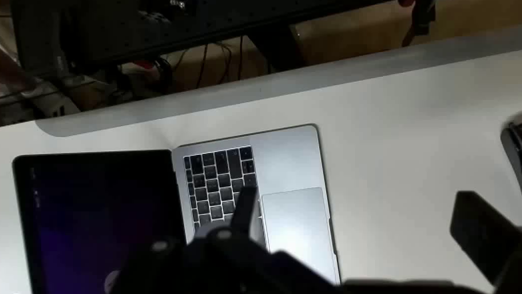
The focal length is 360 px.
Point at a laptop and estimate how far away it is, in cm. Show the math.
Location: (103, 200)
Endpoints: (26, 250), (328, 204)
Span in the image = √((328 - 26)² + (250 - 204)²) = 305 px
True span ≈ 34.0 cm
Distance from the camera = focal length · true span / span in the image = 360 · 34.0 / 305 = 40.1 cm
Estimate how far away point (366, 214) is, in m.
0.496
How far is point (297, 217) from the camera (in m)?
0.507
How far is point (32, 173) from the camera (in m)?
0.351
